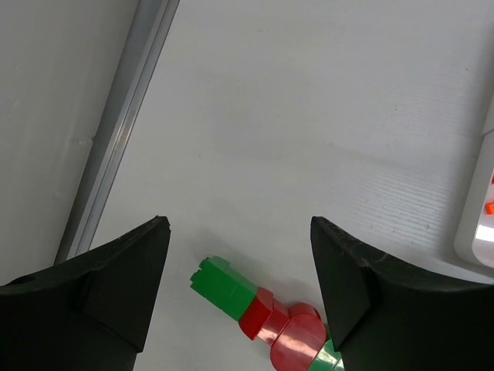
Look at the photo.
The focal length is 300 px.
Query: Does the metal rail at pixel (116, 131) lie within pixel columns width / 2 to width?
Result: no
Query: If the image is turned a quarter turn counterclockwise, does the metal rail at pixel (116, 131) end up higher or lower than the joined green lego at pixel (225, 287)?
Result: lower
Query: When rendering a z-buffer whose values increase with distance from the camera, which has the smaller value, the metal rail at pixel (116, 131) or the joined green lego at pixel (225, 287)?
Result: the joined green lego
